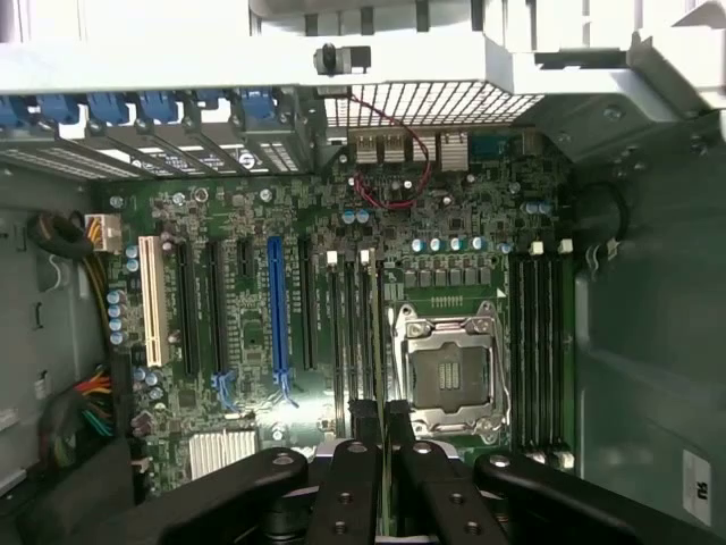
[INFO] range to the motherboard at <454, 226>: 12 inches.
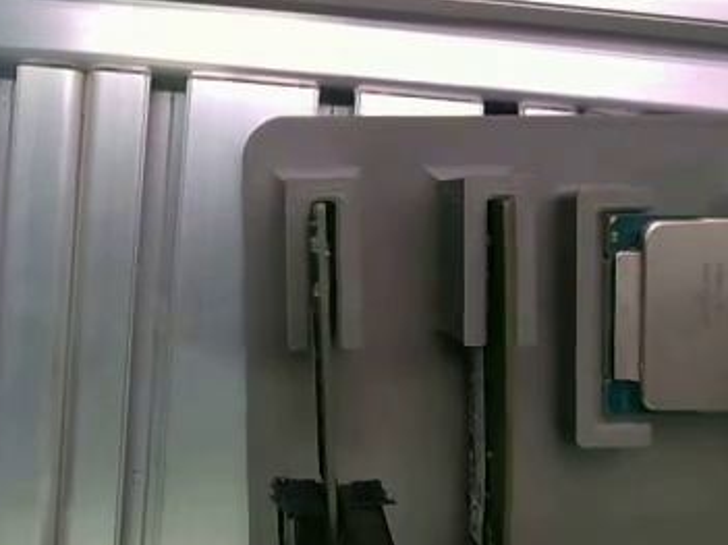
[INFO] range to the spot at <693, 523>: 8 inches.
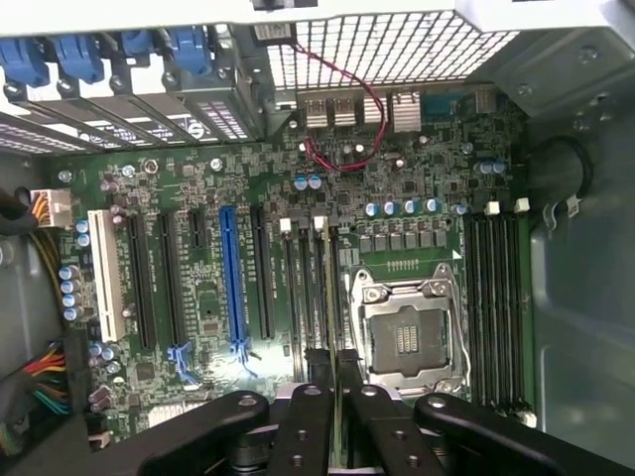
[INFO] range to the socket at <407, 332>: 11 inches.
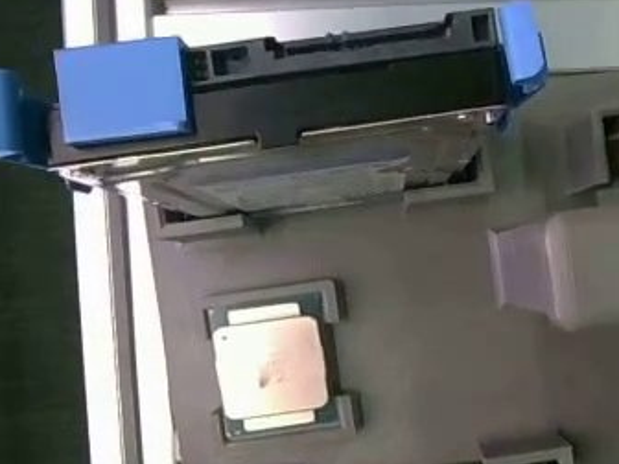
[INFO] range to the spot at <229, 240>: 12 inches.
